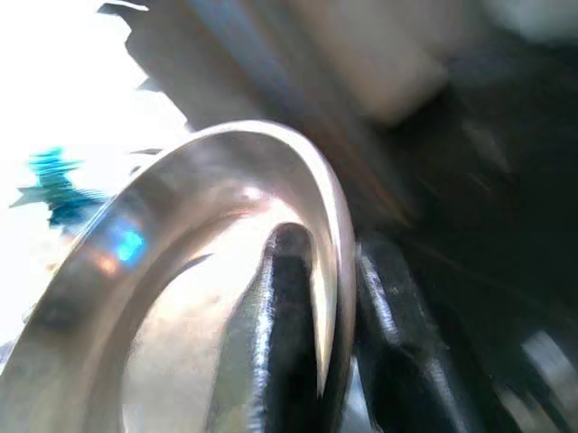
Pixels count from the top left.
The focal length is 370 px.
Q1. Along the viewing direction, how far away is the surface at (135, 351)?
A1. 0.183 m.

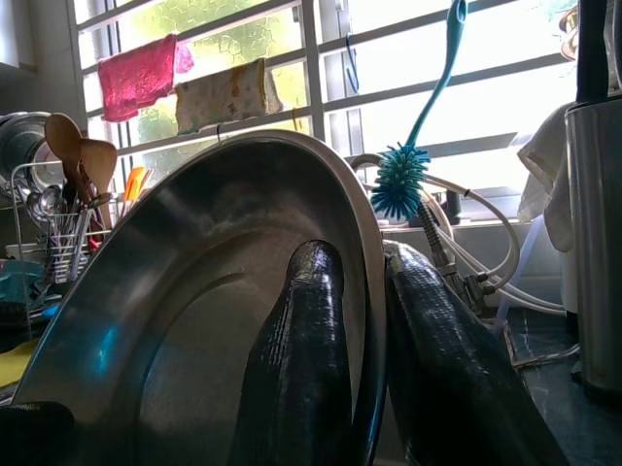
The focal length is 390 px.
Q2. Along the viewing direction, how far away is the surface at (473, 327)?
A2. 0.064 m.

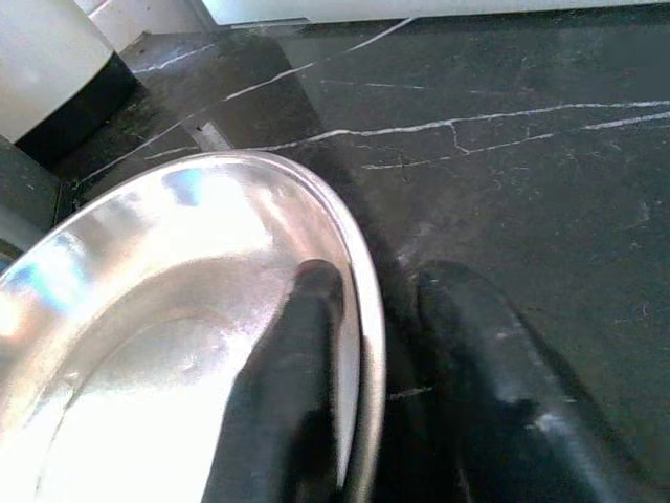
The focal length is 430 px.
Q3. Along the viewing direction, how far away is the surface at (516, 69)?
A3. 0.172 m.

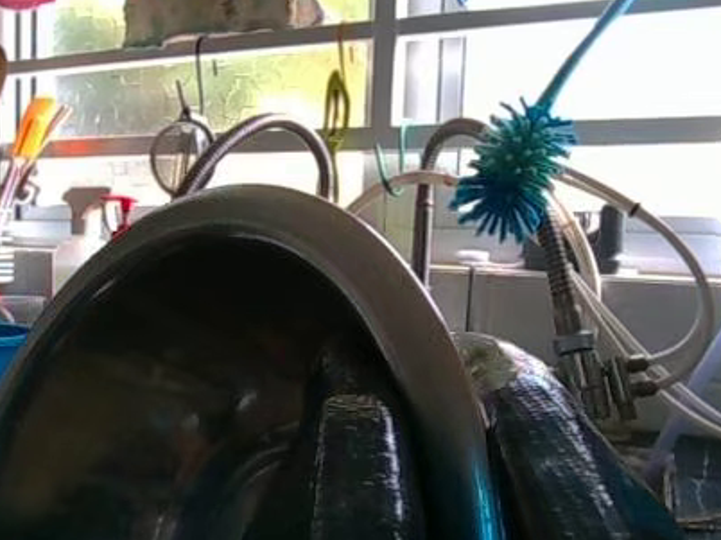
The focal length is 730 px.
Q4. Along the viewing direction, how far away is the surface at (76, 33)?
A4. 0.889 m.

